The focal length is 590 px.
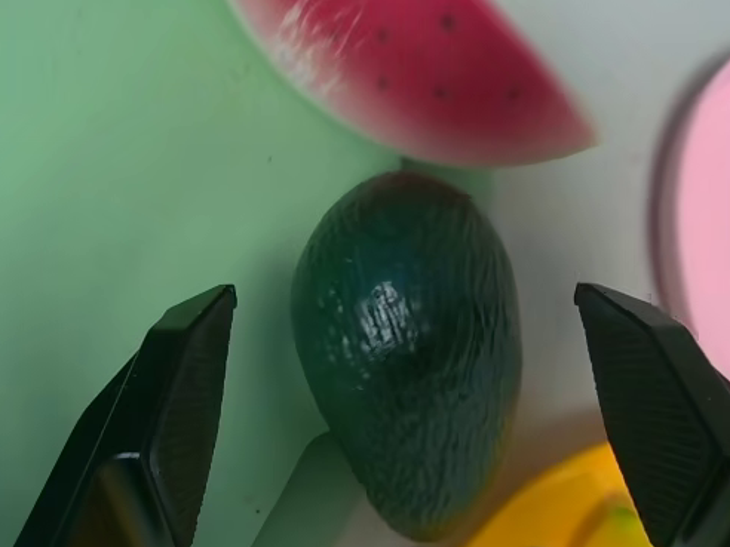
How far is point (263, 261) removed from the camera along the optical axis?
168mm

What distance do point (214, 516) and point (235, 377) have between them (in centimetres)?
3.7

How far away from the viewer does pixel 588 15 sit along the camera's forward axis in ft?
0.71

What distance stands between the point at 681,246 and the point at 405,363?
0.14m

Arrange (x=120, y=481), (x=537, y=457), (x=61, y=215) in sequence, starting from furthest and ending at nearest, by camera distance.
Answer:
(x=537, y=457) > (x=61, y=215) > (x=120, y=481)

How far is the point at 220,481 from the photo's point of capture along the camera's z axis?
15.7cm

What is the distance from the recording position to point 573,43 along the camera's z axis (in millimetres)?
214

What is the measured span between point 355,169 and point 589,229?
87mm

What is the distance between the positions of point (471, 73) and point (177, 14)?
0.09 metres

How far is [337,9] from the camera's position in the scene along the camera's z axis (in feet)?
0.50

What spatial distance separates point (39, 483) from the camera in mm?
144

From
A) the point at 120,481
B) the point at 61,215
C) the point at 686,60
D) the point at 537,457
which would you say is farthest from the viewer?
the point at 686,60

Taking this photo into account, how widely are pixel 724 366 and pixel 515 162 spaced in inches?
4.59

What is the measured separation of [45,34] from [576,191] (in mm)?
172

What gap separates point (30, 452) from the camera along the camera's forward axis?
0.14 meters

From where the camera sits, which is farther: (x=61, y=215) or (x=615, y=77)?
(x=615, y=77)

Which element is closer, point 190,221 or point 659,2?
point 190,221

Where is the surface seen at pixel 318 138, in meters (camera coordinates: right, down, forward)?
(-0.014, -0.041, 0.178)

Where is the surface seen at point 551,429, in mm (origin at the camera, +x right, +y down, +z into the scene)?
(60, 50, 190)

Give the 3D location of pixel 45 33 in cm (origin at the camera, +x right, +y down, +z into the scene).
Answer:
(-8.8, -6.6, 15.7)

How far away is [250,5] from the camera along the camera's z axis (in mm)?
161

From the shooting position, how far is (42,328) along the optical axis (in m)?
0.15

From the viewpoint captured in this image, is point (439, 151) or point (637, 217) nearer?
point (439, 151)
